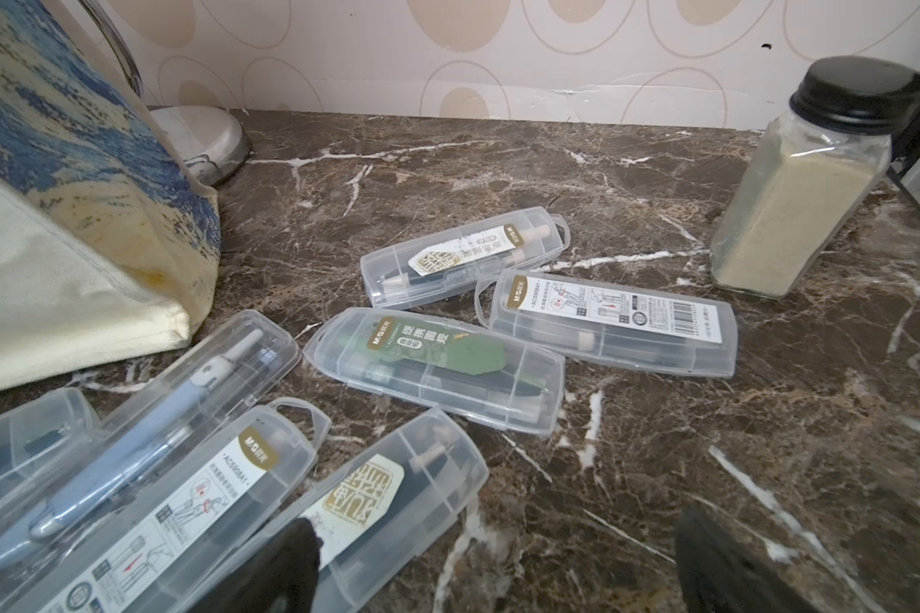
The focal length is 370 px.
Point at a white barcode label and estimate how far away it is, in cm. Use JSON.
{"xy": [559, 297], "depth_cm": 20.2}
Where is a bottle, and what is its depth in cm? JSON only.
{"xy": [820, 159], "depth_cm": 16.0}
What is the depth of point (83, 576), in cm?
13.3
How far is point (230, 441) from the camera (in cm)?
16.3
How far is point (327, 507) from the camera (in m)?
0.145
